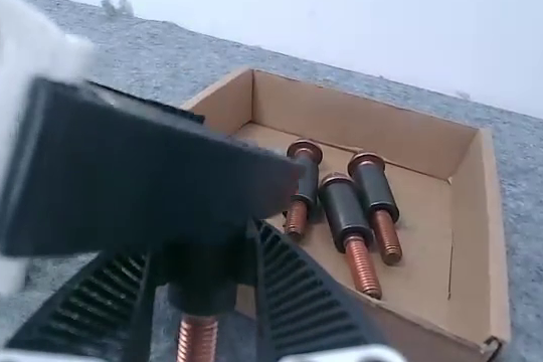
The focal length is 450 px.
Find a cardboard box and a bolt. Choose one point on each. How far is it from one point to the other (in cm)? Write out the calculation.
Cardboard box: at (441, 312), depth: about 19.7 cm
Bolt: at (365, 168), depth: about 25.8 cm
Difference in the image plane: about 5.8 cm
Depth difference = 25.8 - 19.7 = 6.1 cm
Distance = sqrt(difference in the image plane^2 + depth difference^2) = sqrt(5.8^2 + 6.1^2) = 8.4 cm
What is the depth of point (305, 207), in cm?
23.3
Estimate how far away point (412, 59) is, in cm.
40.8
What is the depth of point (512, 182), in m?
0.29
